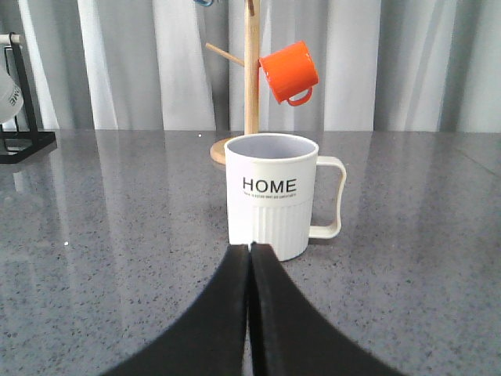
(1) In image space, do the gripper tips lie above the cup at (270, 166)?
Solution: no
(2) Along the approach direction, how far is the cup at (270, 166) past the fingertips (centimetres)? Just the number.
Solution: 18.8
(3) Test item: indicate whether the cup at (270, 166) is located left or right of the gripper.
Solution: right
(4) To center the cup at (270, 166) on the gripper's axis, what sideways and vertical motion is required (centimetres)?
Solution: right 1.3 / down 2.6
